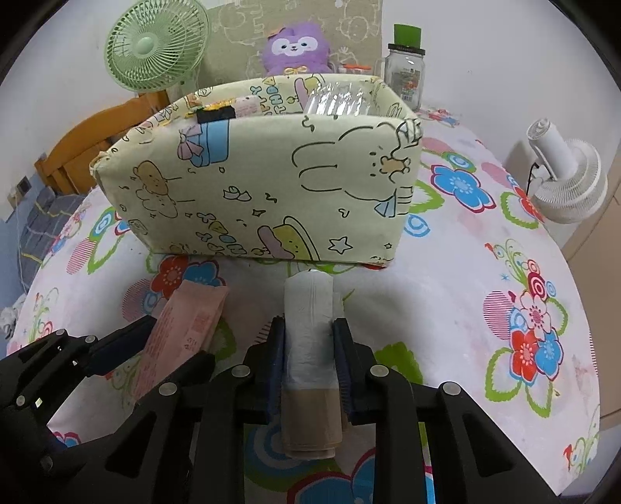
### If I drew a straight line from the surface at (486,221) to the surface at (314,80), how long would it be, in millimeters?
210

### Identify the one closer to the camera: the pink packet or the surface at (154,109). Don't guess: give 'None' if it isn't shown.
pink packet

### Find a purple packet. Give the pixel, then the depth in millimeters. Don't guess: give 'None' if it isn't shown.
None

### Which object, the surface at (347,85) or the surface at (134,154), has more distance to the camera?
surface at (347,85)

